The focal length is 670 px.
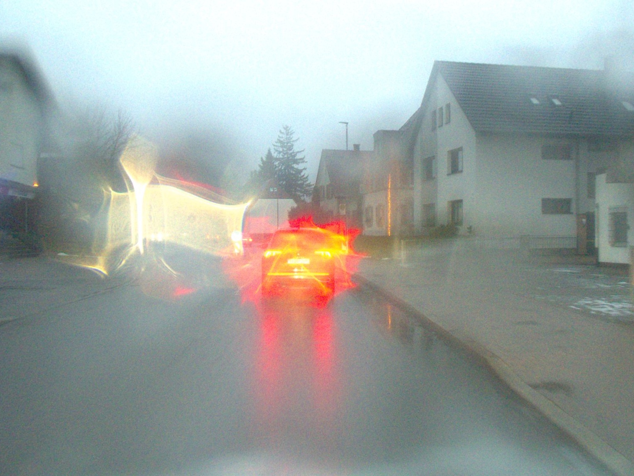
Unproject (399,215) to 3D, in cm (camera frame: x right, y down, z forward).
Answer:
(645, -164, 5181)

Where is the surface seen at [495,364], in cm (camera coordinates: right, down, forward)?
(205, 138, 760)

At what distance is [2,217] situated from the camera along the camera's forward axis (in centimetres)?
3994

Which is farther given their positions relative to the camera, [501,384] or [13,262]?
[13,262]

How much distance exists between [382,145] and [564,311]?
44178 millimetres

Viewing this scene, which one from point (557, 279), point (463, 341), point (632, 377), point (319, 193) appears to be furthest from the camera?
point (319, 193)

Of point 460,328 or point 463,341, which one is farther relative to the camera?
point 460,328

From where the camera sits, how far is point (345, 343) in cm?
935

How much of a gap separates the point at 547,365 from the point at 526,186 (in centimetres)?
2971

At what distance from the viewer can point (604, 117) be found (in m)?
37.1

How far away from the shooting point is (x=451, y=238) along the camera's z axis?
115 ft

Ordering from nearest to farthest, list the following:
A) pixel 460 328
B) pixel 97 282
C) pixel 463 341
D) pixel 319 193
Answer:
pixel 463 341 < pixel 460 328 < pixel 97 282 < pixel 319 193

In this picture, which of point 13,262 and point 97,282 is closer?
point 97,282

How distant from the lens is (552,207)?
119 ft

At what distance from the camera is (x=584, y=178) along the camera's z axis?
35.3 metres

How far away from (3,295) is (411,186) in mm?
38348

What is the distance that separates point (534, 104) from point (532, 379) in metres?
32.8

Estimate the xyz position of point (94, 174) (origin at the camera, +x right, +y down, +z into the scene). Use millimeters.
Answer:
(-17565, -4765, 53236)

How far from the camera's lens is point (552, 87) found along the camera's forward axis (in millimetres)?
39033

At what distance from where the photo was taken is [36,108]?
4271 centimetres

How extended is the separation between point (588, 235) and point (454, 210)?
25.0ft

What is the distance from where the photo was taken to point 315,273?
1540cm

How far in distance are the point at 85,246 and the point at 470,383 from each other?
123ft
